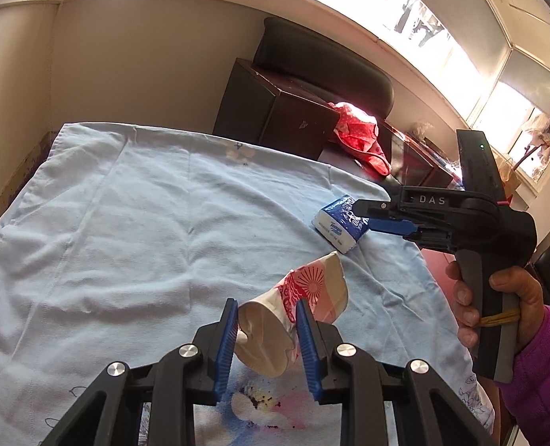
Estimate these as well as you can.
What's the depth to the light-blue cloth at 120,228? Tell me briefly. Estimated at 17.6 cm.
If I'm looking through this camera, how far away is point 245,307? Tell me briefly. That's 11.3 cm.
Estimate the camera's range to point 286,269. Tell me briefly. About 21.6 cm.
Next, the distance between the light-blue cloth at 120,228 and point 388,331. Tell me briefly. About 26.2 cm apart.
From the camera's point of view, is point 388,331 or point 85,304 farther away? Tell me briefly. It would be point 388,331.
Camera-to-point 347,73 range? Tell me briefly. Point 347,73 sits about 99.5 cm away.
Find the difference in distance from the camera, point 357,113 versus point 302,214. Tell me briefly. Point 357,113 is 60.6 cm farther back.
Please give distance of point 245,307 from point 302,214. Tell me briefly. Looks like 18.7 cm.
